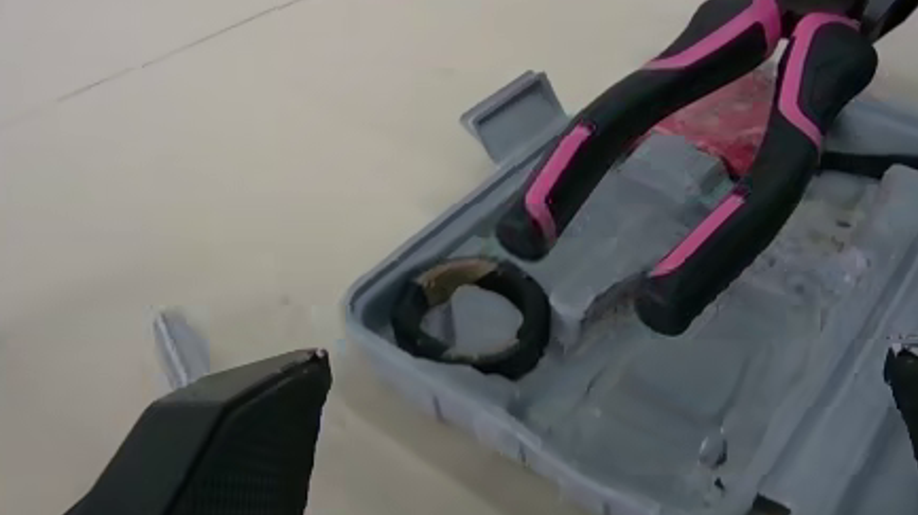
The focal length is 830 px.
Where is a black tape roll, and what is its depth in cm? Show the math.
Location: (429, 289)
Endpoints: (399, 294), (550, 330)
Span in pixels = √((550 − 399)² + (330 − 294)²) = 155 px
Physical span ≈ 4.5 cm
Distance = focal length × physical span ÷ span in pixels = 830 × 4.5 ÷ 155 = 24.1 cm
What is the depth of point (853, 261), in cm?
25.3
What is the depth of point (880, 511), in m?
0.188
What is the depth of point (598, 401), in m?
0.217
